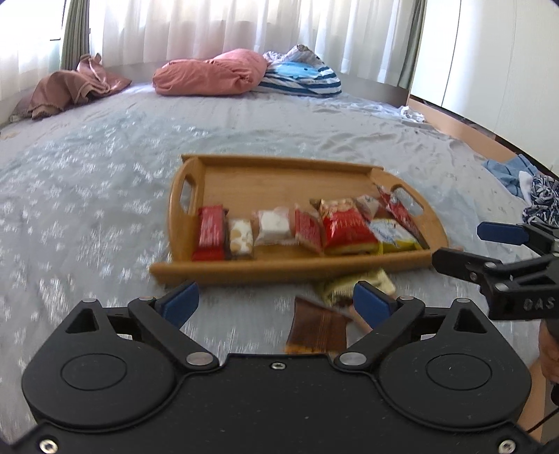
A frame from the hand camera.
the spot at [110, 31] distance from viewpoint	105 cm
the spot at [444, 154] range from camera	76 cm
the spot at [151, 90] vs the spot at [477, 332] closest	The spot at [477, 332]
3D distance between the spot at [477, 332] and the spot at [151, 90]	137 cm
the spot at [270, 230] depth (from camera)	27 cm
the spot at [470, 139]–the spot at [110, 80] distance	191 cm
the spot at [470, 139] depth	101 cm
